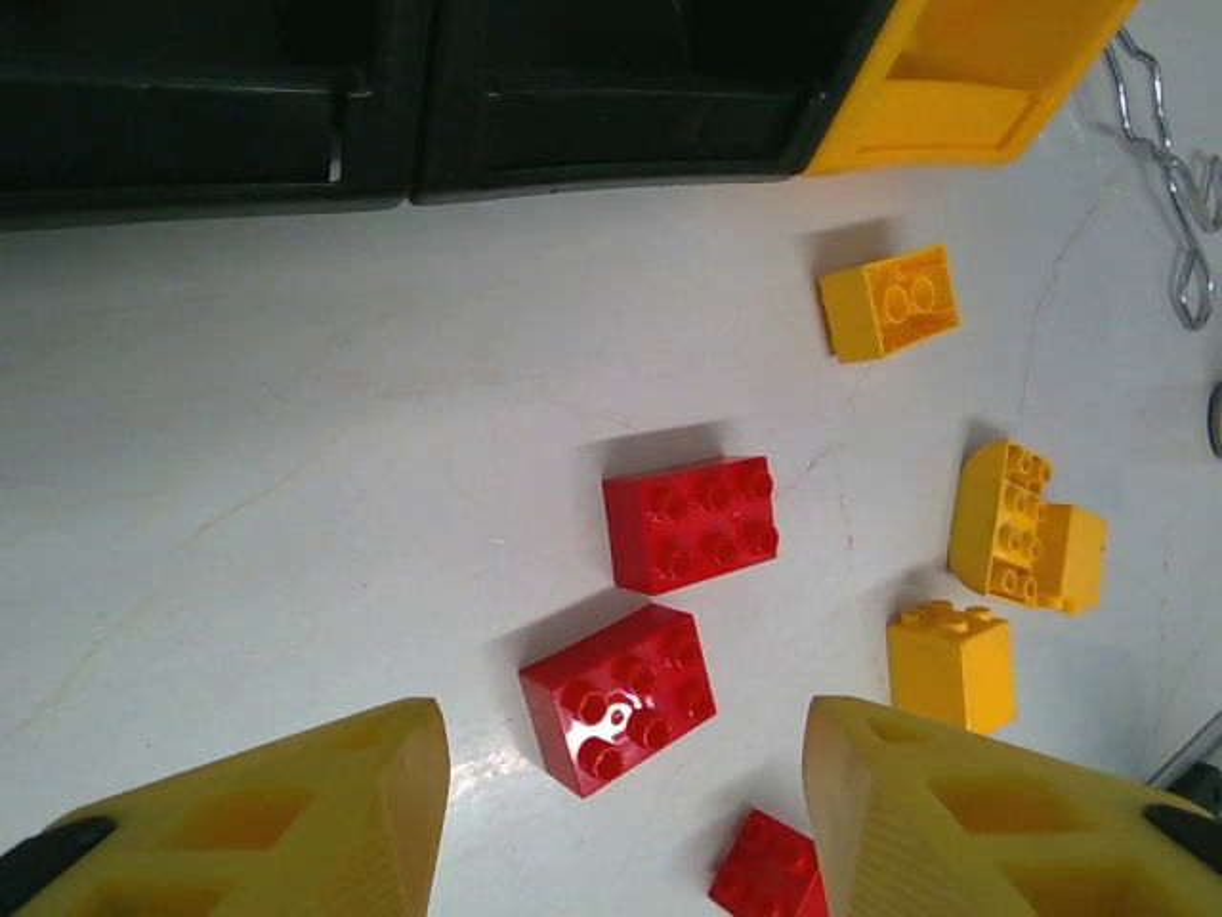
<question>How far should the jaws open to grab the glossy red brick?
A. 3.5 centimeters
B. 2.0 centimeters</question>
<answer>A.</answer>
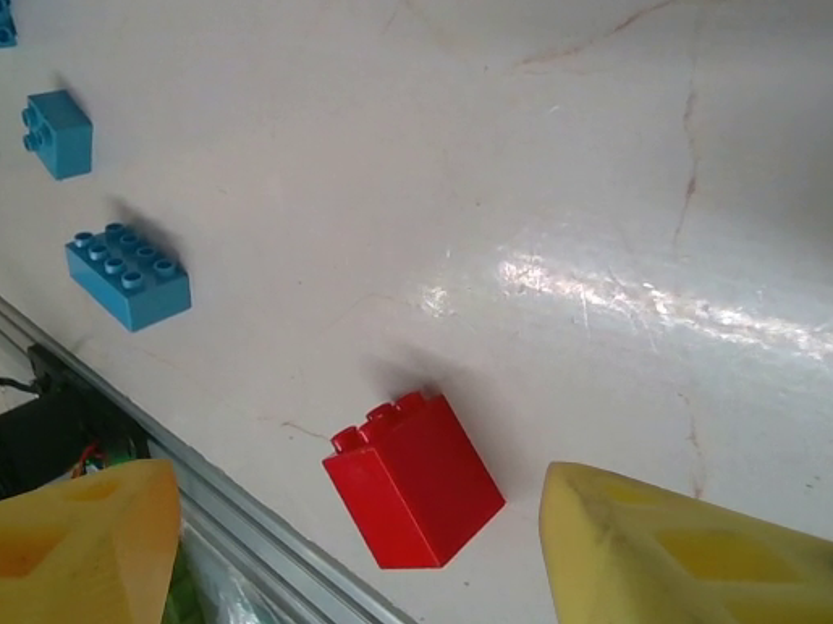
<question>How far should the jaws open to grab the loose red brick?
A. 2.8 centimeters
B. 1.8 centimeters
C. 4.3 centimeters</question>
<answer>C.</answer>
